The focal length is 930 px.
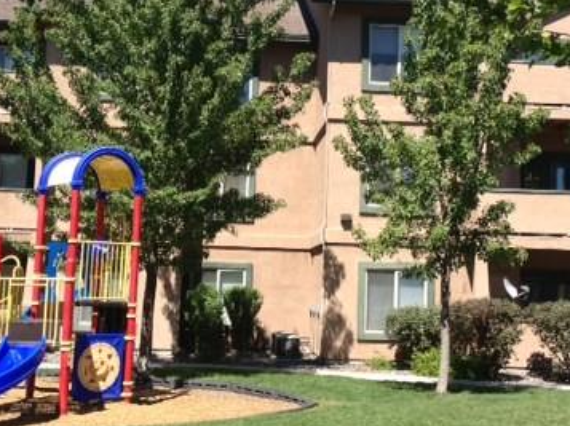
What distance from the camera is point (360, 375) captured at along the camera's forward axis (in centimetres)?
1923

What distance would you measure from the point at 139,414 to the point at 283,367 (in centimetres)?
766

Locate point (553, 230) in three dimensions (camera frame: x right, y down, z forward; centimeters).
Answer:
(640, 42, 2211)

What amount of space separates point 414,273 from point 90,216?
612cm

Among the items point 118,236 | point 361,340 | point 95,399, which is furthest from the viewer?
point 361,340

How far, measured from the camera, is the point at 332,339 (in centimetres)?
2248

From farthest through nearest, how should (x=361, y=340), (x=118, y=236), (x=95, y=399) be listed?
1. (x=361, y=340)
2. (x=118, y=236)
3. (x=95, y=399)

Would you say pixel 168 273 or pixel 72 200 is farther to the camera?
pixel 168 273

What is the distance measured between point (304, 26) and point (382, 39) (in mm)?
3419

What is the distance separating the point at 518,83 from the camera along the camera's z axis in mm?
22576

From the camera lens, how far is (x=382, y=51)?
22.9 m

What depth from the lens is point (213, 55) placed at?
53.9 feet

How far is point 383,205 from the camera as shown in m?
15.8

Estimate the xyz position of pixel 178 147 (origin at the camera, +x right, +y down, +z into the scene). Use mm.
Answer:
(-1853, -1137, 16129)

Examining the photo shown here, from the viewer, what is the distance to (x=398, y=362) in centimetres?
2151

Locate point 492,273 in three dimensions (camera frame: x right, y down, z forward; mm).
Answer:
(4977, 1452, 22283)

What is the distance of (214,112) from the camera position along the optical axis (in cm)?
1623

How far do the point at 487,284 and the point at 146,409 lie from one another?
1097cm

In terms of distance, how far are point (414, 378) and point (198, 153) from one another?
254 inches

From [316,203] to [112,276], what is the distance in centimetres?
1053

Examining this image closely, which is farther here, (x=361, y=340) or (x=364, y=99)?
(x=361, y=340)

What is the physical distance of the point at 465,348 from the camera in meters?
19.8

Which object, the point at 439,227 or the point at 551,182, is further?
the point at 551,182
